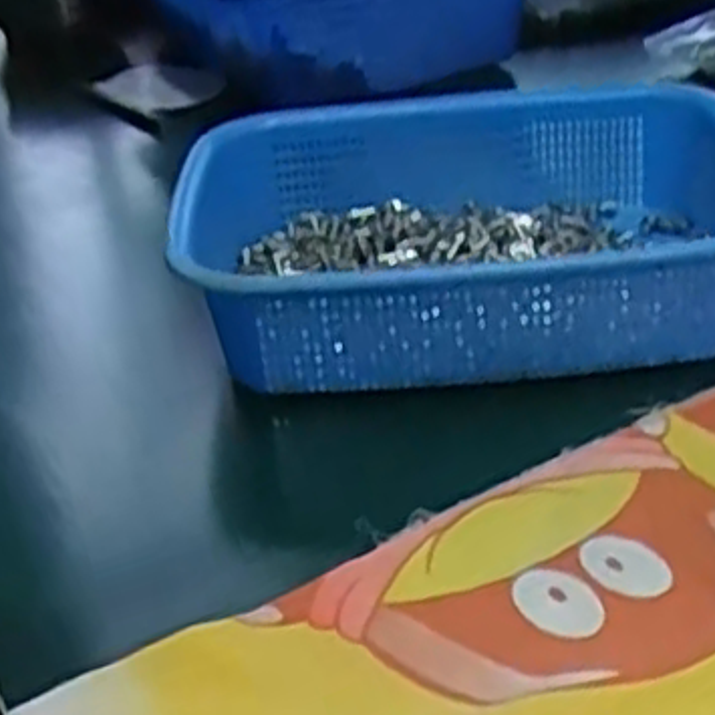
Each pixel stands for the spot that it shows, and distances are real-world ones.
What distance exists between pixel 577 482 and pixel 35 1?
0.816m

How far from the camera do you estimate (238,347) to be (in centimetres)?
56.4

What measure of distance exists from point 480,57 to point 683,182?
28.3cm

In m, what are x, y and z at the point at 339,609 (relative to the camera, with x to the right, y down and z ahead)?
(-0.007, 0.093, 0.444)

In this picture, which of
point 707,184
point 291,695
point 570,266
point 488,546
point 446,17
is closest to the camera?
point 291,695

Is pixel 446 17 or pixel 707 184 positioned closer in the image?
pixel 707 184

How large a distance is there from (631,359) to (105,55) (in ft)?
2.306

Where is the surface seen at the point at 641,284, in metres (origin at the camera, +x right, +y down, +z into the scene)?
(0.122, -0.031, 0.520)

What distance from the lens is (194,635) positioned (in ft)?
1.424

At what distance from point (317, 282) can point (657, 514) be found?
0.171 m

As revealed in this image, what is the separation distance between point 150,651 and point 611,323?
0.245 m

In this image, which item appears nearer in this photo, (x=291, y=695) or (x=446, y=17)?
(x=291, y=695)

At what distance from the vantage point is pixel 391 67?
2.828 feet

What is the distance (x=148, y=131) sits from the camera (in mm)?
1030

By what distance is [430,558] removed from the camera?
0.462m

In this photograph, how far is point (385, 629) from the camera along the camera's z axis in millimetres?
435

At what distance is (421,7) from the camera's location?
2.772 feet

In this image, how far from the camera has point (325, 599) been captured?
0.449 m

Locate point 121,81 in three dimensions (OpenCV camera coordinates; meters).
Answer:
(-0.190, -0.222, 0.994)

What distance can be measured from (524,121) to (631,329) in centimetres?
18.8

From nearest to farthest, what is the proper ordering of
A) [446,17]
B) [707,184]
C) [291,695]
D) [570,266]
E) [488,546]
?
[291,695] < [488,546] < [570,266] < [707,184] < [446,17]

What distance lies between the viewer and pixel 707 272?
521mm

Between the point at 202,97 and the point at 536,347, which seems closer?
the point at 536,347
